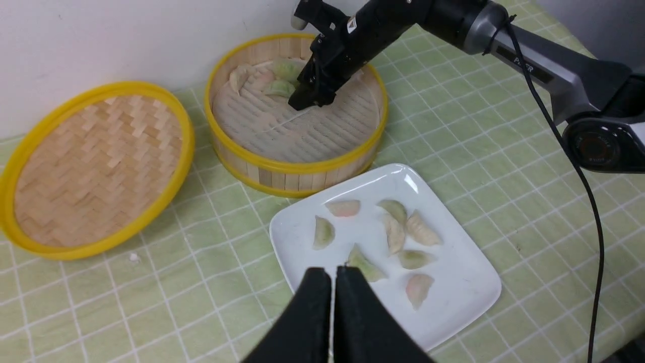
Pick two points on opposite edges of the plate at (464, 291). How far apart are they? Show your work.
Real span: about 23.8 cm
Opposite edges: (324, 190), (442, 342)
Span in the image = sqrt((442 - 324)^2 + (342 - 190)^2) = 192 px
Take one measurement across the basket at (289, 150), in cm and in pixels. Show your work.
Real span: about 25.1 cm
Opposite edges: (212, 134), (385, 92)
Span in the image = sqrt((385 - 212)^2 + (134 - 92)^2) = 178 px
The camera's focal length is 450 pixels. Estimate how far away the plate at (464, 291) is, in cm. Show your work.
Distance = focal length * real span / span in the image = 450 * 23.8 / 192 = 55.8 cm
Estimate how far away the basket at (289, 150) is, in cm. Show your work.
Distance = focal length * real span / span in the image = 450 * 25.1 / 178 = 63.5 cm
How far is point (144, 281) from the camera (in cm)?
54.7
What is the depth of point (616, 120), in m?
0.425
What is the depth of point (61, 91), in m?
0.632
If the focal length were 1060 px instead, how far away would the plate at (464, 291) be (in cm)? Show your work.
Distance = focal length * real span / span in the image = 1060 * 23.8 / 192 = 131.4 cm
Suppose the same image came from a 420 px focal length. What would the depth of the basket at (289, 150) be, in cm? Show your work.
Distance = focal length * real span / span in the image = 420 * 25.1 / 178 = 59.2 cm
